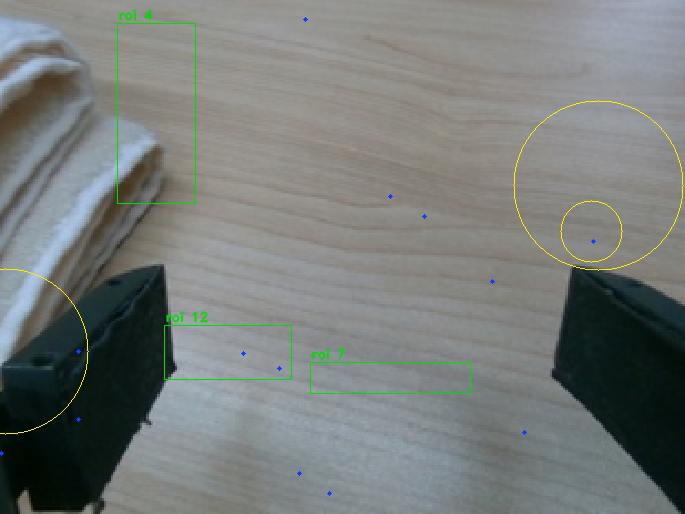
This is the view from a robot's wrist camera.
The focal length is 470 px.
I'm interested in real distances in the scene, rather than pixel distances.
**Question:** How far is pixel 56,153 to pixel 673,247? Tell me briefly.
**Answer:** Just about 18.9 cm.

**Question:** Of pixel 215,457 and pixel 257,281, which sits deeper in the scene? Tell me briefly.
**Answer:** Pixel 257,281, by depth.

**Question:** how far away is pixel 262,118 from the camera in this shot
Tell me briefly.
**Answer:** Roughly 18.5 cm from the viewpoint.

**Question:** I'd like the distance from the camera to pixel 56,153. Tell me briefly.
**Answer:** 13.2 cm from the camera.

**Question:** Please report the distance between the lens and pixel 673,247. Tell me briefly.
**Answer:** It's 14.7 cm away.

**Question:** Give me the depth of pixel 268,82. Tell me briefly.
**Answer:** It's about 19.8 cm away.

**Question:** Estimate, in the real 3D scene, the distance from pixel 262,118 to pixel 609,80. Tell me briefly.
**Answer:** That's roughly 14.1 cm.

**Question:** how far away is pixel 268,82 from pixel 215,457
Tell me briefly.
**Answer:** Just about 14.9 cm.

